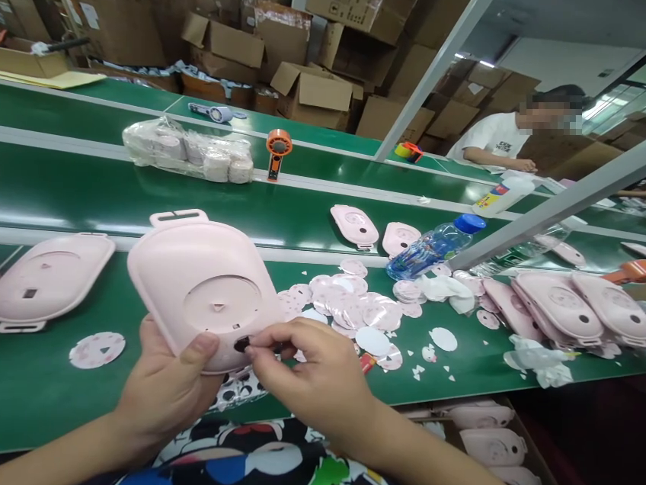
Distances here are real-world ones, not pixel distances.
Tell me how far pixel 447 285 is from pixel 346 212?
1.017 feet

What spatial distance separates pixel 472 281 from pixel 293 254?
41.0 centimetres

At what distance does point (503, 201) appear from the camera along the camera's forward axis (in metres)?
0.831

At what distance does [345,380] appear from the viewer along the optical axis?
6.29 inches

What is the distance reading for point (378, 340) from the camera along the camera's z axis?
37.3 centimetres

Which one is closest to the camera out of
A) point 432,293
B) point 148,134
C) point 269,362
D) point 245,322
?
point 269,362

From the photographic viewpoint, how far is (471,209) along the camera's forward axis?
35.00 inches

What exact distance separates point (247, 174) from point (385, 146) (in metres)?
0.628

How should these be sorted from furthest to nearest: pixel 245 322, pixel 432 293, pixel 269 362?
pixel 432 293 → pixel 245 322 → pixel 269 362

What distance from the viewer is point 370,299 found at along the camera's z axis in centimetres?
42.7

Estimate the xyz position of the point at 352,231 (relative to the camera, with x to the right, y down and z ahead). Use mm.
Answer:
(65, -33, 548)

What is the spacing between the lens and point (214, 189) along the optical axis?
0.633 metres

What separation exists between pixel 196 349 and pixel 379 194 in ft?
2.390

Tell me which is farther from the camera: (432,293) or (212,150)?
(212,150)

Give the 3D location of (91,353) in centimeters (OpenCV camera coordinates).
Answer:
(-28.0, 17.7, 27.1)

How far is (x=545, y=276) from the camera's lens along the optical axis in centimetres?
50.5

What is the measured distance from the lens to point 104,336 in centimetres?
28.6

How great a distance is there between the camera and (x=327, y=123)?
1.703 metres

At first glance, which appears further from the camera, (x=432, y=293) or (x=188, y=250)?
(x=432, y=293)

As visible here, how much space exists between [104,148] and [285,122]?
2.222 ft

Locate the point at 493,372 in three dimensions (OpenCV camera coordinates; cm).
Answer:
(29.3, 29.6, 39.5)

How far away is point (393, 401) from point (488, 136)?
5.925 feet
